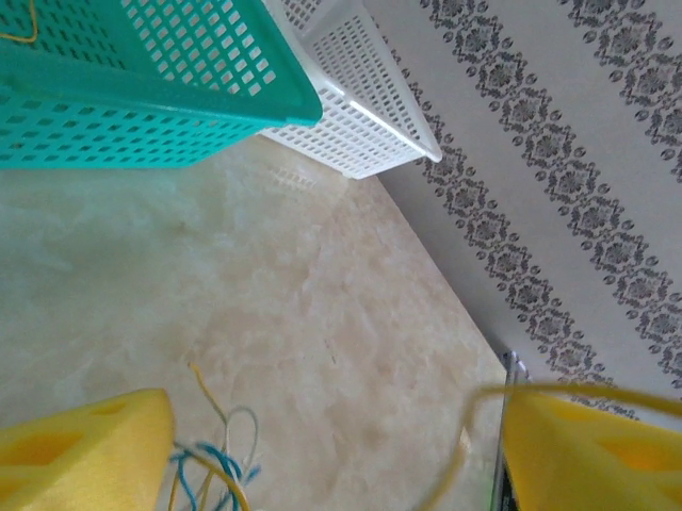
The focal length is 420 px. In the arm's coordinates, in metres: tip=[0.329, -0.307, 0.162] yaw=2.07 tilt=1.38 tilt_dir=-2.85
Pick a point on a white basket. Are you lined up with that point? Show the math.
White basket: at (373, 130)
Going straight down, the gripper lands: below the image
Gap right in the image ≈ 0.089 m
Gap up in the image ≈ 0.332 m
Image right, in the arm's axes = (cos(yaw), sin(yaw)) = (cos(2.07), sin(2.07)) = (-0.479, 0.878)
Image up, in the arm's axes = (-sin(yaw), cos(yaw)) = (-0.878, -0.479)
Move = gap right × image right + gap up × image up = 0.089 × (-0.479, 0.878) + 0.332 × (-0.878, -0.479) = (-0.334, -0.081) m
Target = tip + move = (0.329, -0.307) + (-0.334, -0.081) = (-0.005, -0.388) m
Length of the move = √((-0.334)² + (-0.081)²) = 0.344 m
Lined up (within 0.02 m)? 0.344 ≥ 0.02, so no
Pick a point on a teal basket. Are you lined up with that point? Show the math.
Teal basket: at (124, 82)
Going straight down, the gripper lands: below the image
Gap right in the image ≈ -0.079 m
Gap up in the image ≈ 0.110 m
Image right, in the arm's axes = (cos(yaw), sin(yaw)) = (cos(2.07), sin(2.07)) = (-0.479, 0.878)
Image up, in the arm's axes = (-sin(yaw), cos(yaw)) = (-0.878, -0.479)
Move = gap right × image right + gap up × image up = -0.079 × (-0.479, 0.878) + 0.110 × (-0.878, -0.479) = (-0.059, -0.122) m
Target = tip + move = (0.329, -0.307) + (-0.059, -0.122) = (0.270, -0.429) m
Length of the move = √((-0.059)² + (-0.122)²) = 0.136 m
Lined up (within 0.02 m)? 0.136 ≥ 0.02, so no
